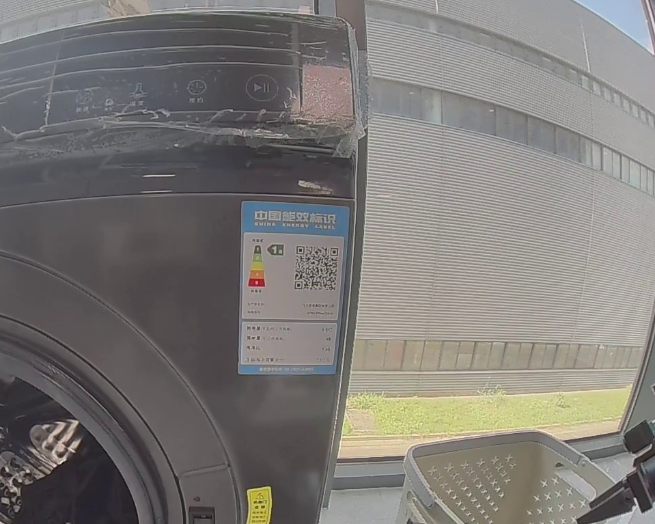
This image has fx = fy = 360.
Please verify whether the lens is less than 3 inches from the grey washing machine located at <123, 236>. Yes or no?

No.

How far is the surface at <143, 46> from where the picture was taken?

About 192 millimetres.

